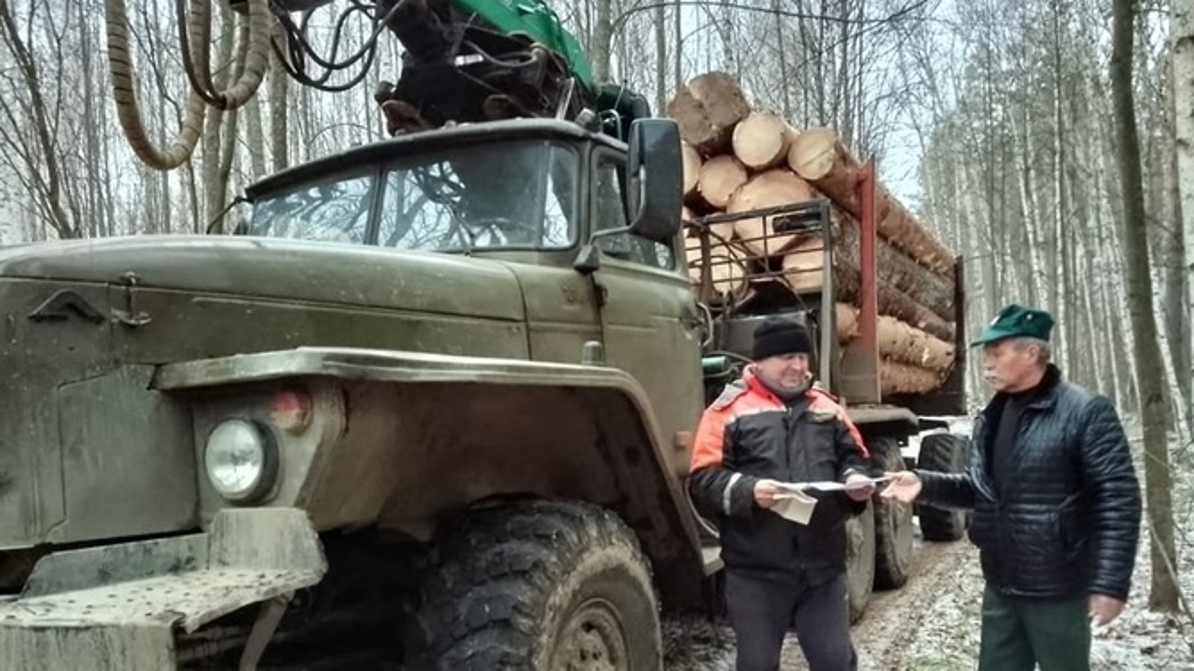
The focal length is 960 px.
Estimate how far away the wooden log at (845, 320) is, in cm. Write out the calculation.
Opposite edges: (846, 303), (846, 342)
Actual size ≈ 28.3 cm
Size in pixels = 342 - 303 = 39 px
Depth = focal length · actual size / size in pixels = 960 · 28.3 / 39 = 696.6 cm
